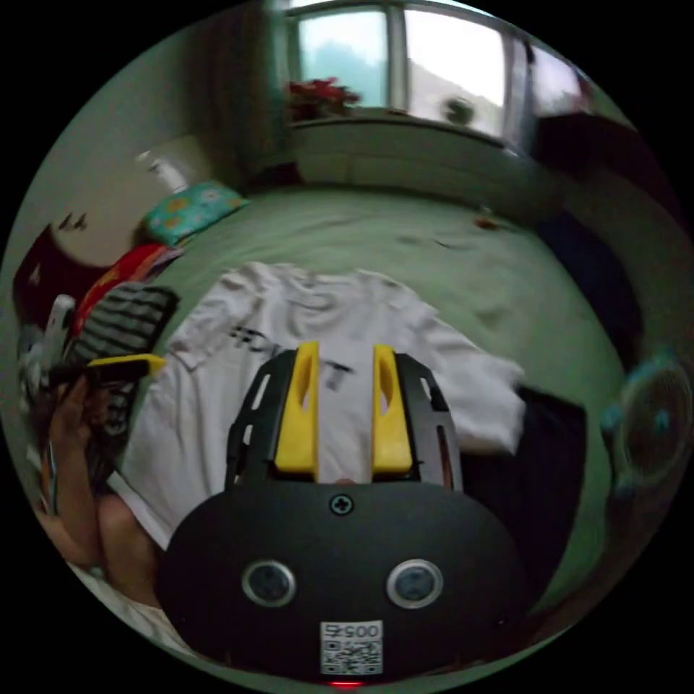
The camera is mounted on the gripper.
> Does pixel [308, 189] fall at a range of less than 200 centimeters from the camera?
Yes
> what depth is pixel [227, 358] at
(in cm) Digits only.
41.2
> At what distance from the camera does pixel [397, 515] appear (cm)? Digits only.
4.1
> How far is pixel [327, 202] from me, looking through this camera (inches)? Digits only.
38.6
